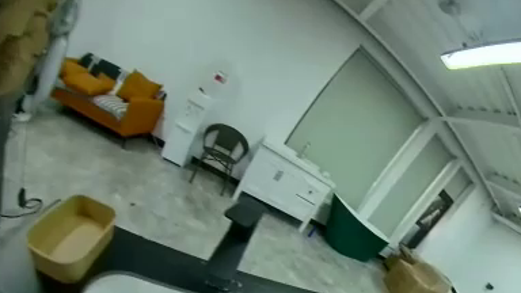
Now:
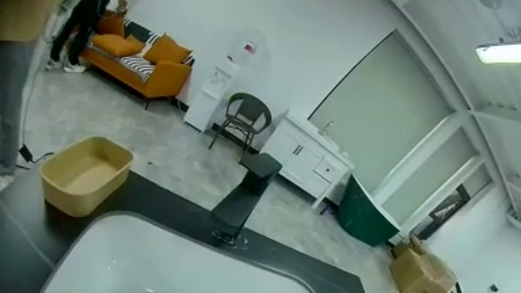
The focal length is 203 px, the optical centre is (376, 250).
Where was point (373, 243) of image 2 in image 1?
[364, 258]
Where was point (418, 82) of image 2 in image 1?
[389, 95]
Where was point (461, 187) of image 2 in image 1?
[443, 192]
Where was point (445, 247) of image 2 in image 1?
[435, 253]
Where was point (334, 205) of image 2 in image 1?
[321, 225]
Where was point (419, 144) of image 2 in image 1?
[397, 155]
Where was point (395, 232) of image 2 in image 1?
[384, 245]
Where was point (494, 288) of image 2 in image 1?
[490, 286]
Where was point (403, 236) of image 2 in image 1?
[393, 248]
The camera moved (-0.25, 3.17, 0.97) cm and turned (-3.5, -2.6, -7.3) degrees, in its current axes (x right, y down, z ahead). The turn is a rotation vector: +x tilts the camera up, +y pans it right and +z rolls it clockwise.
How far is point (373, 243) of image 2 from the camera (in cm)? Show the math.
Match in image 1: (364, 258)
Lens distortion: small
Corrected for the turn = (364, 258) rotated by (3.5, 2.6, 7.3) degrees = (373, 245)
Disparity in y = 245 − 243 = 2 px, too small to triangulate
Depth ≈ 334.4 cm
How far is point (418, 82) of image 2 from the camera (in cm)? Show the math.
Match in image 1: (389, 95)
Lens distortion: too large to triangulate
Depth ≈ 254.3 cm
